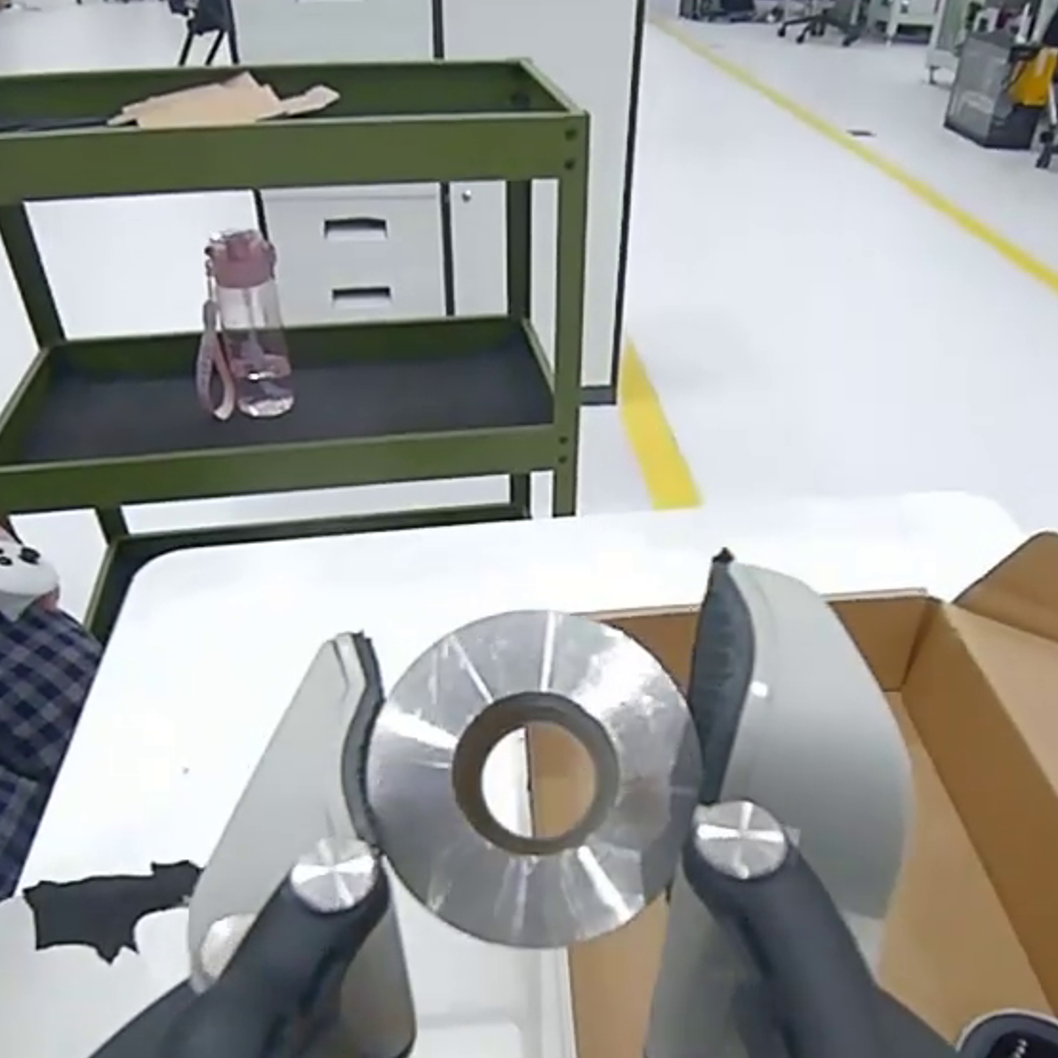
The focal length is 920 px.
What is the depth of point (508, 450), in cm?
102.0
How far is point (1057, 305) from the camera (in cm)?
262.2
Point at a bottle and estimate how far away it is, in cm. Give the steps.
Location: (241, 372)
Endpoints: (238, 231), (246, 414)
Size in the image = sqrt((246 - 238)^2 + (414 - 231)^2) = 183 px
Real size ≈ 21.1 cm
Depth = focal length * real size / size in the image = 920 * 21.1 / 183 = 106.1 cm
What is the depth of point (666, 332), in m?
2.41
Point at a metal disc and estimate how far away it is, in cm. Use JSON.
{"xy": [435, 729], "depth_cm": 11.2}
